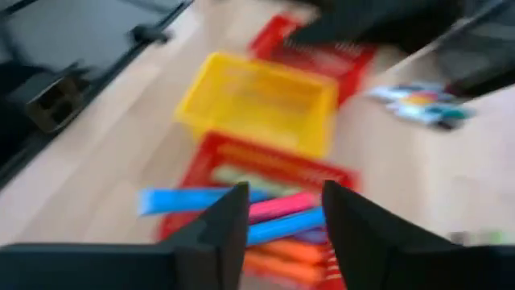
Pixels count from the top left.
**Looking down the gripper's axis, how far ahead of the tips is the pink marker?
A) 7.2 centimetres
B) 4.3 centimetres
C) 2.6 centimetres**
A

**Relative to my fingertips, how far to the side is the pink marker?**
left by 0.3 centimetres

**What is the vertical displacement of the pink marker from the gripper axis in the gripper frame?
A) up by 5.9 centimetres
B) down by 5.9 centimetres**
B

